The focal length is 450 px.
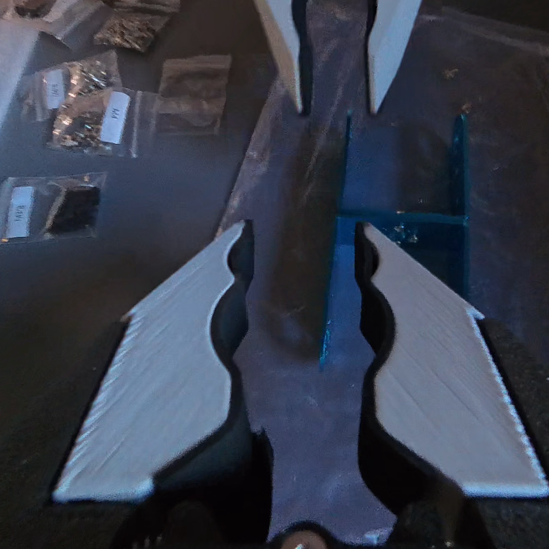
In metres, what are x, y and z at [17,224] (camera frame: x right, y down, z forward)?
(-0.129, -0.026, 0.240)

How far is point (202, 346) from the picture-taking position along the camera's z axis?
0.088 metres

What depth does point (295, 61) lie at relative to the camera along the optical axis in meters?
0.175

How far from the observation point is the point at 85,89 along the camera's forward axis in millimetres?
276

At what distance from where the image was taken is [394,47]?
0.166m

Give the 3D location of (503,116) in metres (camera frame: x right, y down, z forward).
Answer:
(0.123, -0.084, 0.227)

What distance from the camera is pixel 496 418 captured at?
0.070 meters

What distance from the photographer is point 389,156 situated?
228 mm

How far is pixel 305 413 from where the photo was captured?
7.27 inches

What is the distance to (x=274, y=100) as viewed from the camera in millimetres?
255

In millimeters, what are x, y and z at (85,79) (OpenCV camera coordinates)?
(-112, -118, 279)

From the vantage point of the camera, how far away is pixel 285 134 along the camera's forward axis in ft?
0.799
